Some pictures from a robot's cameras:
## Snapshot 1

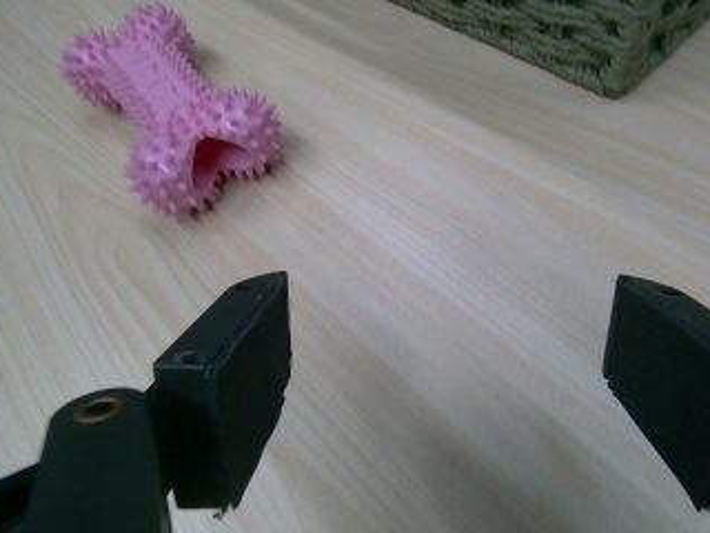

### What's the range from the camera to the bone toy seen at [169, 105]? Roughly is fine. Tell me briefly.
It's about 185 mm away.

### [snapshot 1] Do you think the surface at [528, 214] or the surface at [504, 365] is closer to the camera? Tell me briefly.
The closer one is the surface at [504, 365].

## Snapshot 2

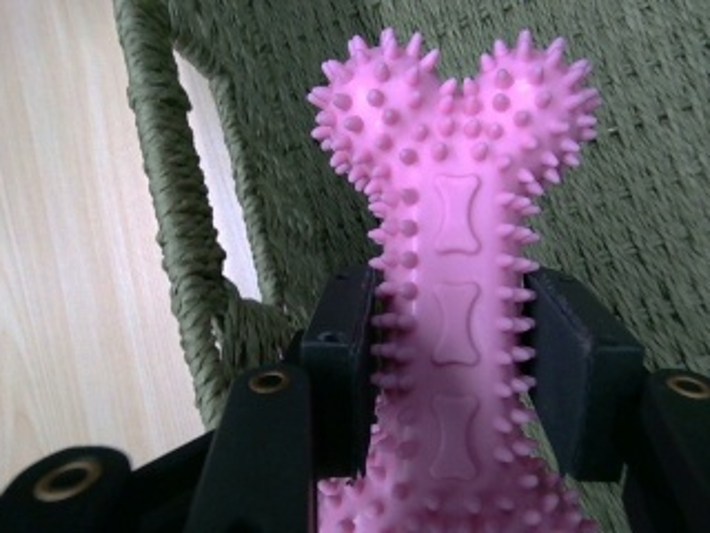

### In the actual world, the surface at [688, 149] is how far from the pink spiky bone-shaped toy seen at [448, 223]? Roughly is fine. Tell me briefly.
approx 173 mm

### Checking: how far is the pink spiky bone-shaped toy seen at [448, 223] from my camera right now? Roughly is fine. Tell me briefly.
74 mm from the camera.

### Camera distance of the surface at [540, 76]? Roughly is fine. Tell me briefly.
About 71 mm.

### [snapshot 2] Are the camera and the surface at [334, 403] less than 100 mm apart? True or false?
True

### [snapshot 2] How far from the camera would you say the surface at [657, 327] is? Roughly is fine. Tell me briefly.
Its depth is about 182 mm.

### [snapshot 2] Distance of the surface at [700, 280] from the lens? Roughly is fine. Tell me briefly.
It's roughly 180 mm from the lens.

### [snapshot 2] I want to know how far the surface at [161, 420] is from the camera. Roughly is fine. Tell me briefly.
Maybe 241 mm.

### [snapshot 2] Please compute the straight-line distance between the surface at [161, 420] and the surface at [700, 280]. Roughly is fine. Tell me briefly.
Roughly 248 mm.

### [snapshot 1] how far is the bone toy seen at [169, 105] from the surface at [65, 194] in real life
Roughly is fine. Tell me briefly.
roughly 67 mm

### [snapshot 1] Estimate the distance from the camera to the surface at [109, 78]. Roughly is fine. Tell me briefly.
That's 211 mm.

